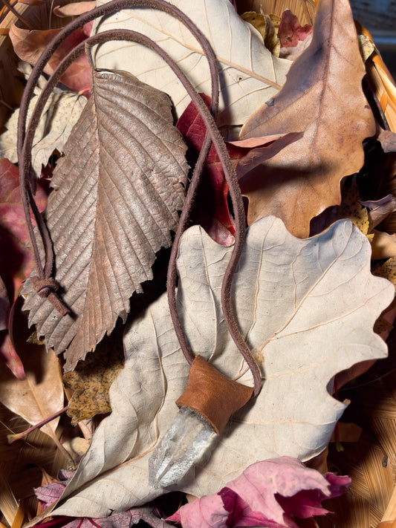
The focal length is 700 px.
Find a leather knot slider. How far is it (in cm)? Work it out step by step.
Location: (213, 394)
Opposite edges: (189, 375), (235, 411)
Apparent span = √((235 − 189)² + (411 − 375)²) = 58 px
Actual span ≈ 1.9 cm
Depth = focal length × actual span / apparent span = 700 × 1.9 / 58 = 22.9 cm
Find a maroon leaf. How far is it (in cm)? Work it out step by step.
Location: (214, 172)
Opposite edges: (208, 96), (221, 243)
Apparent span = √((221 − 208)² + (243 − 96)²) = 148 px
Actual span ≈ 5.3 cm
Depth = focal length × actual span / apparent span = 700 × 5.3 / 148 = 25.1 cm
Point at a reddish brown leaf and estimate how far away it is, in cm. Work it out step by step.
Location: (109, 211)
Opposite edges: (67, 369), (143, 84)
Apparent span = √((143 − 67)² + (369 − 84)²) = 295 px
Actual span ≈ 10.3 cm
Depth = focal length × actual span / apparent span = 700 × 10.3 / 295 = 24.4 cm
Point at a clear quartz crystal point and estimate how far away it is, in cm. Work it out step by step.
Location: (179, 448)
Opposite edges: (153, 487), (200, 415)
Apparent span = √((200 − 153)² + (487 − 415)²) = 86 px
Actual span ≈ 2.8 cm
Depth = focal length × actual span / apparent span = 700 × 2.8 / 86 = 22.8 cm
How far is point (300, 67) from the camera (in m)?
0.242
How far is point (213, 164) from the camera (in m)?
0.250
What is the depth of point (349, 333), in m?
0.221
